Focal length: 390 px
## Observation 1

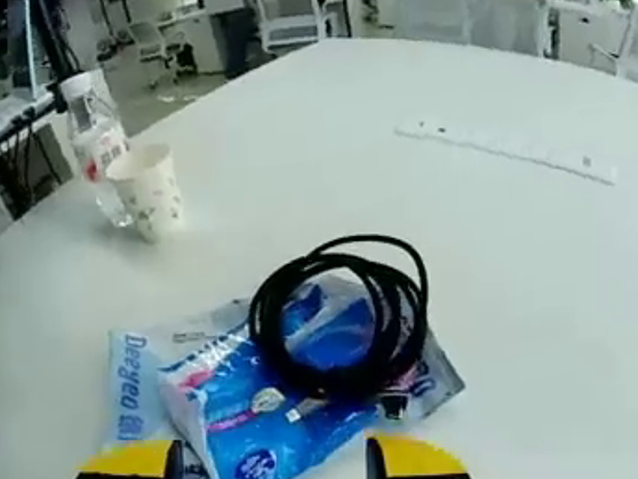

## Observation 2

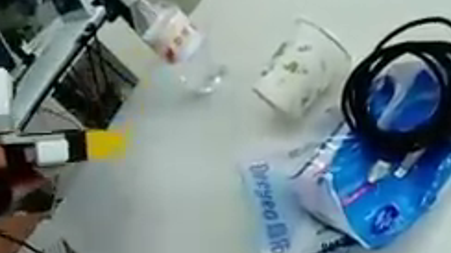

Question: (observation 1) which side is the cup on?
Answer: left

